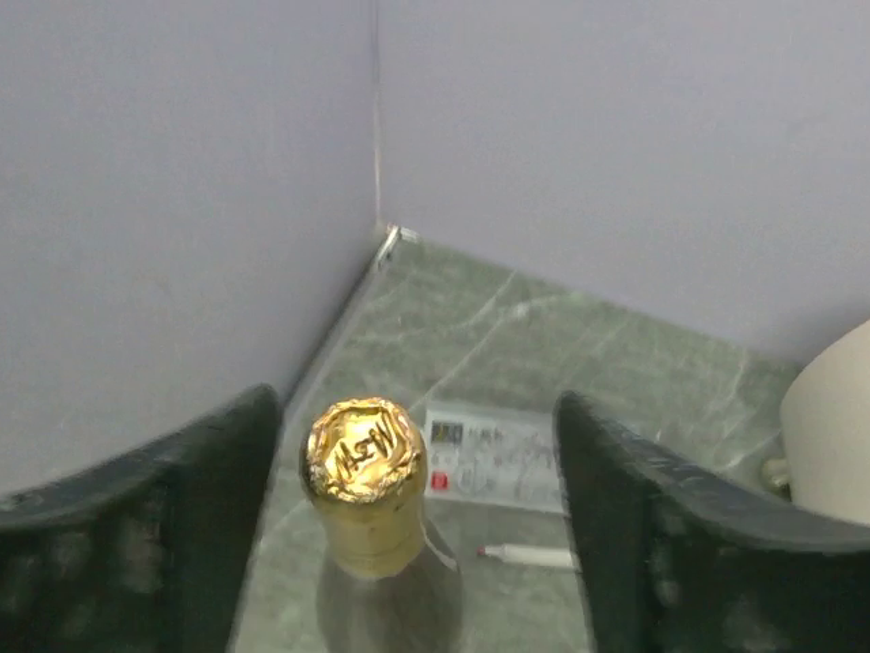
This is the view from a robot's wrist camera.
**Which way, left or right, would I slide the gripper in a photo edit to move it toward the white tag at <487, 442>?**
Right

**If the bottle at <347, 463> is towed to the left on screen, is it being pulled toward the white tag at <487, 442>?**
No

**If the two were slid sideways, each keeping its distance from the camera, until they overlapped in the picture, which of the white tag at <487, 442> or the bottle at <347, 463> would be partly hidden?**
The white tag

